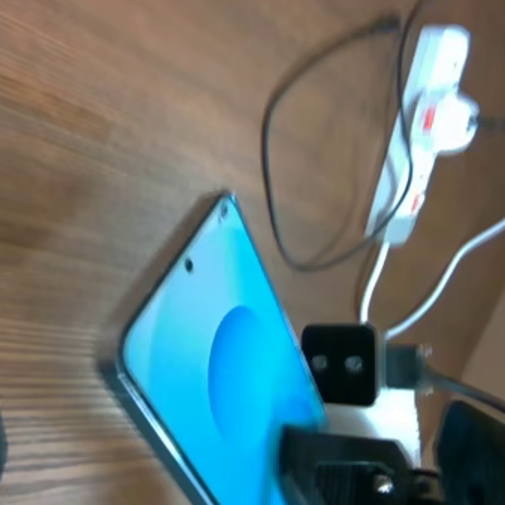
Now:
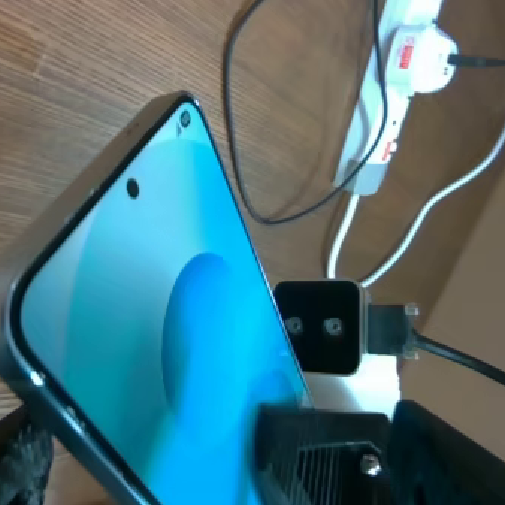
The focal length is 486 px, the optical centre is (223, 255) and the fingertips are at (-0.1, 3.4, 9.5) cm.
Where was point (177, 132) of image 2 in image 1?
[218, 222]
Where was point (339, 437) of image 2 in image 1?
[354, 456]
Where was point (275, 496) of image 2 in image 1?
[296, 497]
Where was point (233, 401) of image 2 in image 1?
[260, 420]
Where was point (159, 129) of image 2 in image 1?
[205, 219]
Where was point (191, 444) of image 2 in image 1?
[227, 449]
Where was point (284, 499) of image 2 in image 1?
[303, 501]
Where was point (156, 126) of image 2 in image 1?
[204, 217]
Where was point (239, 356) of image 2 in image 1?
[265, 387]
